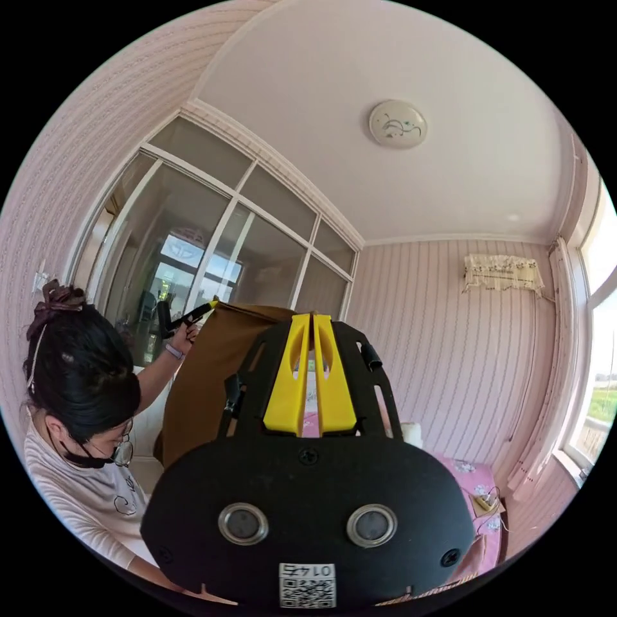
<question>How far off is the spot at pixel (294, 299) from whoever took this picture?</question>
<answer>~2.034 metres.</answer>
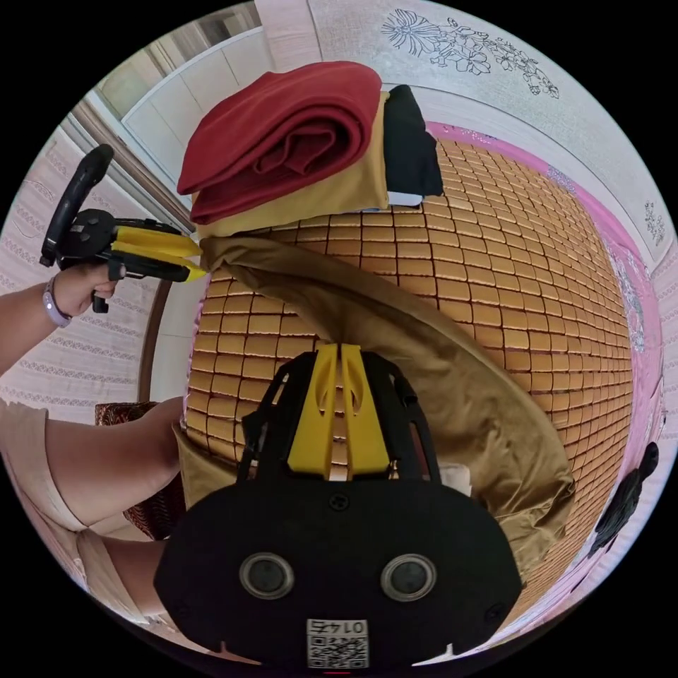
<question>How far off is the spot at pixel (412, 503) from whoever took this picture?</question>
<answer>~0.042 metres.</answer>
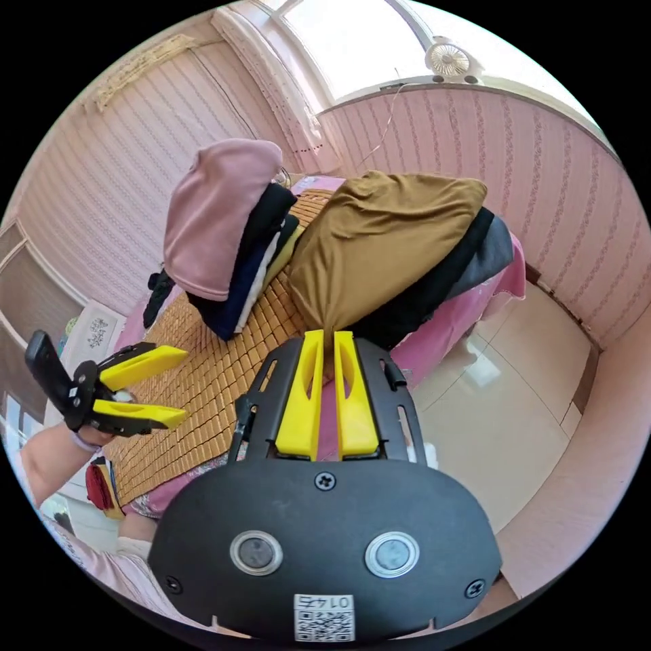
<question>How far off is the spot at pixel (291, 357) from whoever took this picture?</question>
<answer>~0.095 metres.</answer>
